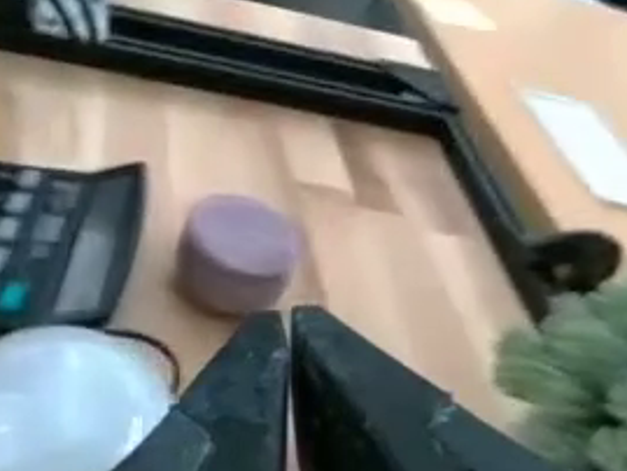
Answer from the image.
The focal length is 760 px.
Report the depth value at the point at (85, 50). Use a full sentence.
The range from the camera to the point at (85, 50) is 53.2 cm.
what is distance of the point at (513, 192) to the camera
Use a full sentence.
From where the picture was taken, the point at (513, 192) is about 57.1 cm away.
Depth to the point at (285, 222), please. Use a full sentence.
The point at (285, 222) lies at roughly 41.1 cm from the camera.
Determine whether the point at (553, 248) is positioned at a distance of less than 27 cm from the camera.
No
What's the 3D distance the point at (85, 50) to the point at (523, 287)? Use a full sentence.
The point at (85, 50) and the point at (523, 287) sit about 34.4 cm from each other.
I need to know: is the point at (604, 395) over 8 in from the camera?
Yes
